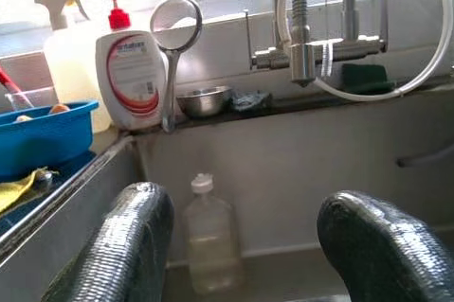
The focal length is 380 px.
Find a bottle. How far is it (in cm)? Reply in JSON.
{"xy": [213, 250], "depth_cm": 52.5}
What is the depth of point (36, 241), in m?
0.269
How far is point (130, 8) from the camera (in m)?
0.542
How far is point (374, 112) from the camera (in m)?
0.532
